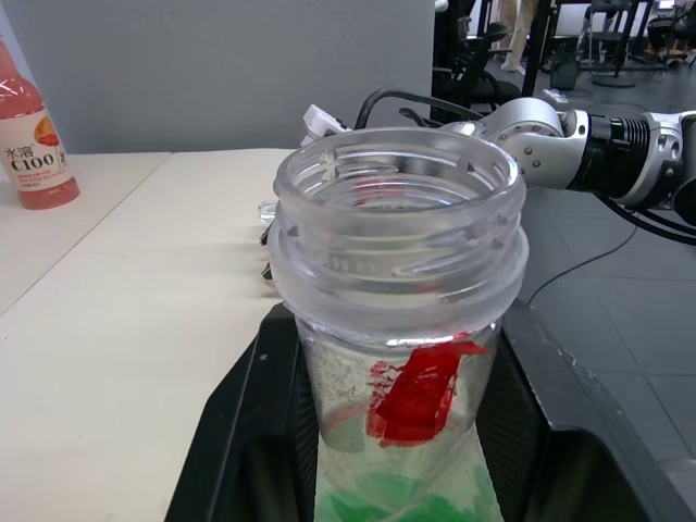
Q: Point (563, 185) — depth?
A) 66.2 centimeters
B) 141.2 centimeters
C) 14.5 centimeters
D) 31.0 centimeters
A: D
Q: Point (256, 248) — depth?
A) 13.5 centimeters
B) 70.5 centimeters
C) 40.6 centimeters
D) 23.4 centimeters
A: C
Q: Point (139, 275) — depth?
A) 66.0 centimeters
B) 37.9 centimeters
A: B
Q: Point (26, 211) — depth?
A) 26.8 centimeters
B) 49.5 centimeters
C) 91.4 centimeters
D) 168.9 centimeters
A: B
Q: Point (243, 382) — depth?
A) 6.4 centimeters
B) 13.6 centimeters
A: A
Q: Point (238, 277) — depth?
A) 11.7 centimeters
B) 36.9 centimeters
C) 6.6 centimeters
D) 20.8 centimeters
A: B
